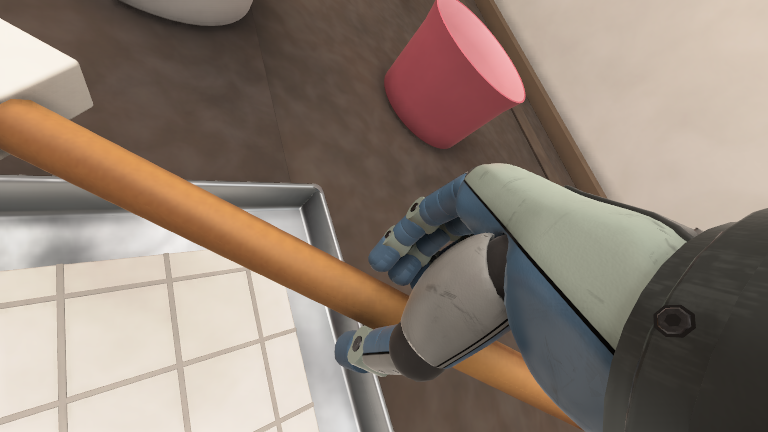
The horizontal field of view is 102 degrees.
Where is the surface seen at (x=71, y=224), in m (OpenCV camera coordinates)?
(-0.251, 0.007, 0.251)

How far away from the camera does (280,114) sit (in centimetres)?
45.5

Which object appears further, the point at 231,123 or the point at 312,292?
the point at 231,123

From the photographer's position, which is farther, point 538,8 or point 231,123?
point 538,8

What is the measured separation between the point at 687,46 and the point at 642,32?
6.09 inches

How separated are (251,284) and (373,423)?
0.181 m

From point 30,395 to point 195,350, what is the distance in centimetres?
9.1

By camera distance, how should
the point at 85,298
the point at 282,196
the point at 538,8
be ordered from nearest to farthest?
the point at 85,298
the point at 282,196
the point at 538,8

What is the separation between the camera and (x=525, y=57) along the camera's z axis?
4.702 feet

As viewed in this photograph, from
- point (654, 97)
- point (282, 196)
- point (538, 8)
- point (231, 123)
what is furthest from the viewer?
point (538, 8)

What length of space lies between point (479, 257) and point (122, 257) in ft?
1.006

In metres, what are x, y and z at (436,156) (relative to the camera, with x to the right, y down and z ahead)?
(0.114, -0.129, 0.677)

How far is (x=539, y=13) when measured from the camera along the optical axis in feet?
4.652

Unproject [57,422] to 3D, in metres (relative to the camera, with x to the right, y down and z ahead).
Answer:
(-0.208, 0.132, 0.199)

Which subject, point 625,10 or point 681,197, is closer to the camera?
point 681,197

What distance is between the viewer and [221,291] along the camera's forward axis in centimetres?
28.9

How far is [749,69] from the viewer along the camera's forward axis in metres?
0.959

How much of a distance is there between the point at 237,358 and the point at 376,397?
13.4 cm

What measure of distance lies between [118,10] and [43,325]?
0.353m

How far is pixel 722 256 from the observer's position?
37mm

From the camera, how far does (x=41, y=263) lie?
23.1 centimetres

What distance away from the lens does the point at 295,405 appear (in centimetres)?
28.6

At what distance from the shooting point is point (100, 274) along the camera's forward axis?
0.243 meters
